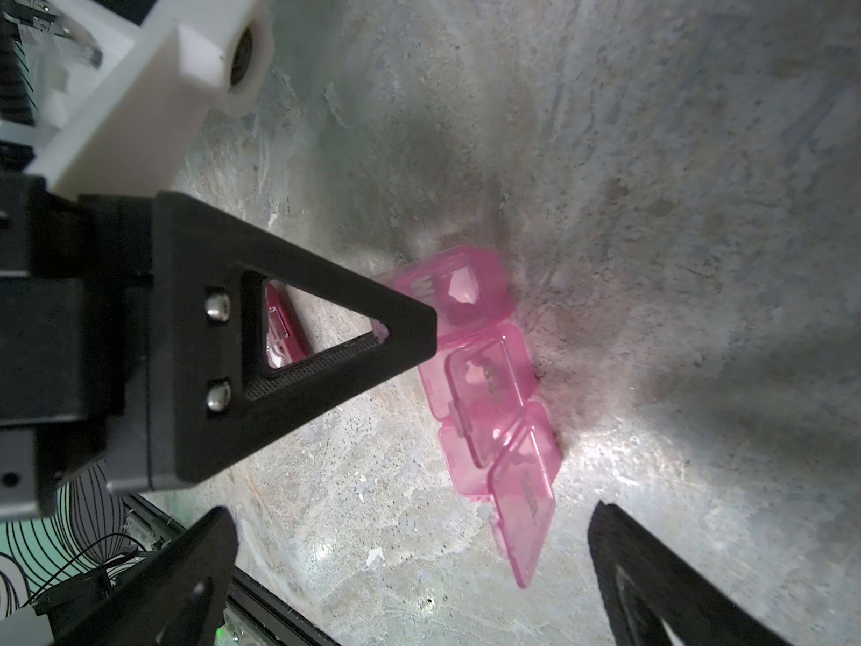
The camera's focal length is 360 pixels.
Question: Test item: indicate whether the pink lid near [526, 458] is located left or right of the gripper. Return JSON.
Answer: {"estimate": "right"}

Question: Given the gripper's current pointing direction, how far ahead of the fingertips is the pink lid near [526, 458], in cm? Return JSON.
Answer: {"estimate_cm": 3.2}

